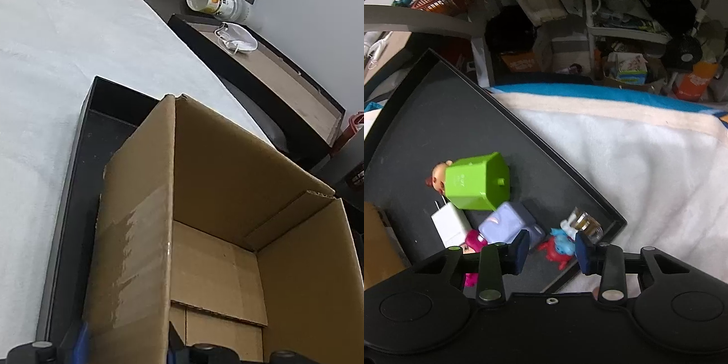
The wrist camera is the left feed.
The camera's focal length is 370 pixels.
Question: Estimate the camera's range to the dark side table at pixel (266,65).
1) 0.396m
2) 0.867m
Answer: 2)

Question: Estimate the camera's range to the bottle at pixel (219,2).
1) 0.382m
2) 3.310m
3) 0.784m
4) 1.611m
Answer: 3)

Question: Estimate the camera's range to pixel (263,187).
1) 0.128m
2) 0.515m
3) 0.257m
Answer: 3)

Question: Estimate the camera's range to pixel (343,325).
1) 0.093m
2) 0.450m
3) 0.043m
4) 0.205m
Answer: 4)

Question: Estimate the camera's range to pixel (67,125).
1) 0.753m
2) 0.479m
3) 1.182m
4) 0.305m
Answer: 4)

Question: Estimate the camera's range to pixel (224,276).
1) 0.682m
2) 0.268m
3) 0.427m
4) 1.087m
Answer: 2)

